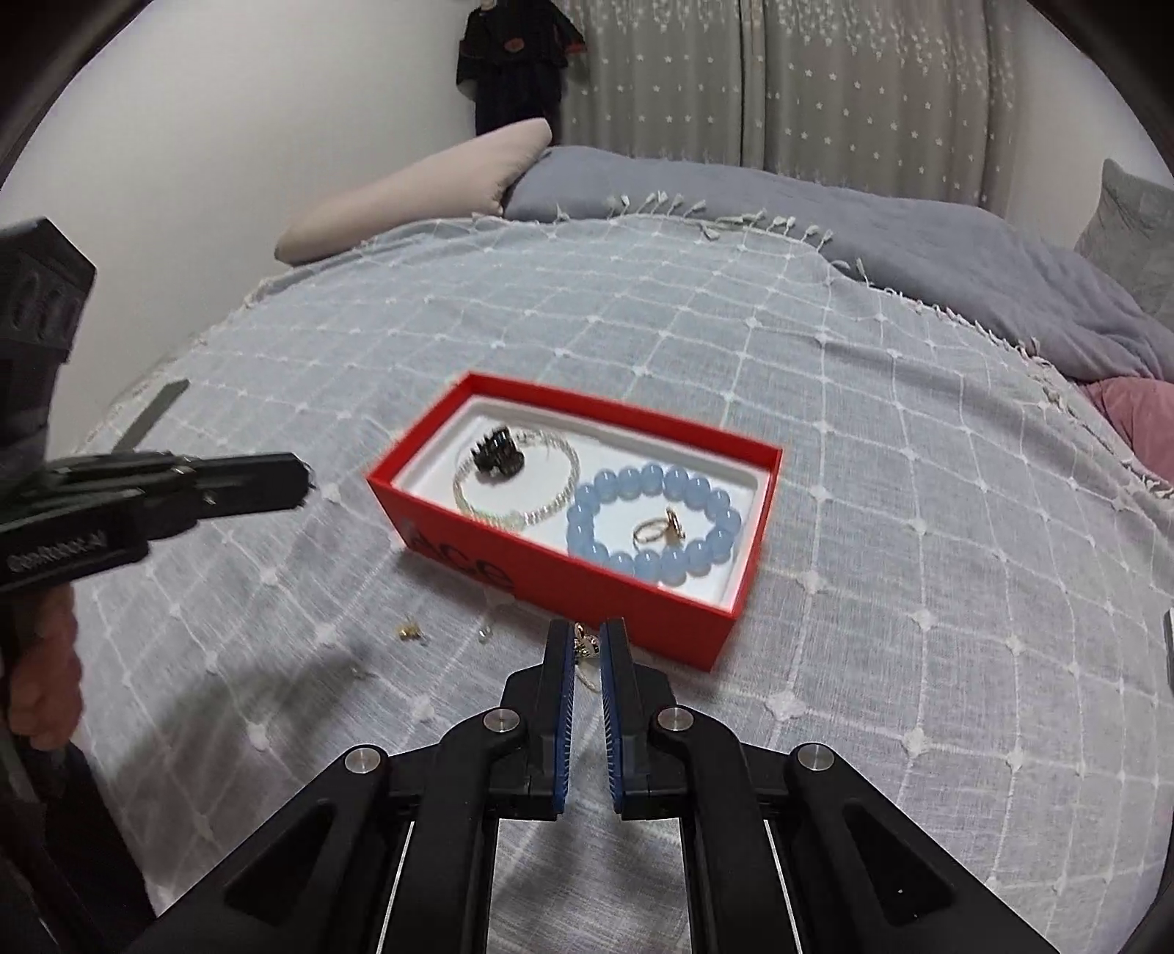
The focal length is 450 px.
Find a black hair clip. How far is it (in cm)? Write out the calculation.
Location: (499, 455)
Edge pixels: (477, 468), (515, 445)
Size in pixels = sqrt((515 - 477)^2 + (468 - 445)^2) = 44 px
Physical size ≈ 2.3 cm
Distance from the camera = focal length * physical size / size in pixels = 450 * 2.3 / 44 = 23.5 cm
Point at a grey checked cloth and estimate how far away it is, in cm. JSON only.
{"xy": [963, 588], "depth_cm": 19.7}
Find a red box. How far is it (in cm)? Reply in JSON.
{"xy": [670, 624], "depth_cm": 16.7}
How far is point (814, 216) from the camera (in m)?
0.562
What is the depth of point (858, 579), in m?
0.211
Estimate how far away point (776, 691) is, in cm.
17.7
